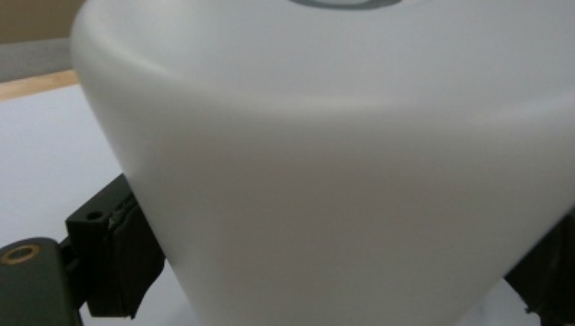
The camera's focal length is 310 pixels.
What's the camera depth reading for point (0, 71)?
1.281 m

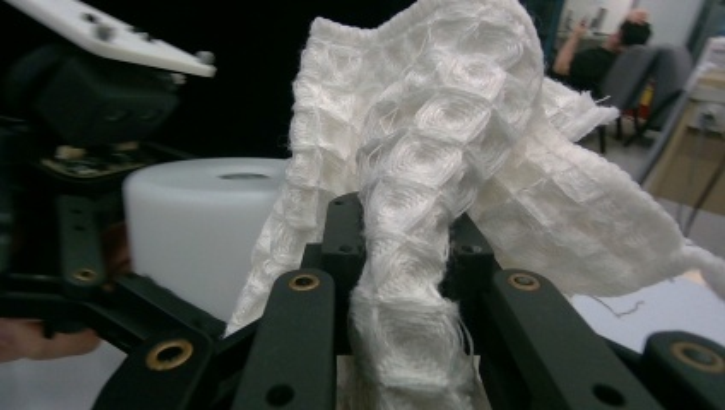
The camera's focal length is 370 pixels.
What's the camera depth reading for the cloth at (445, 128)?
0.084 m

